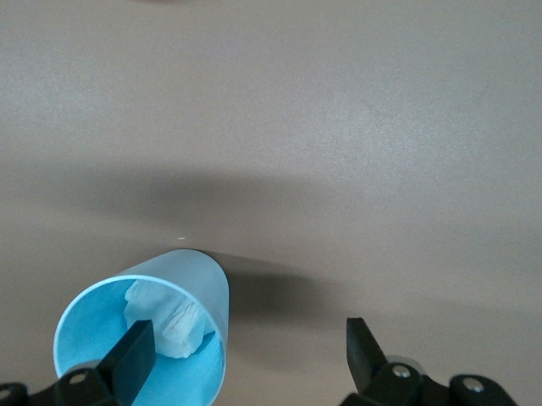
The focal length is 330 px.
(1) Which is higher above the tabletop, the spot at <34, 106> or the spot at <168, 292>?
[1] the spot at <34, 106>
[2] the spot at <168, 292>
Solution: 2
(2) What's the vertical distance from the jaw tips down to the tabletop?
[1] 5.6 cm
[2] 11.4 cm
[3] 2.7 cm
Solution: 1
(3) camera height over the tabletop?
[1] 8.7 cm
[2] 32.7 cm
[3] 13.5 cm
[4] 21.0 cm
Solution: 4
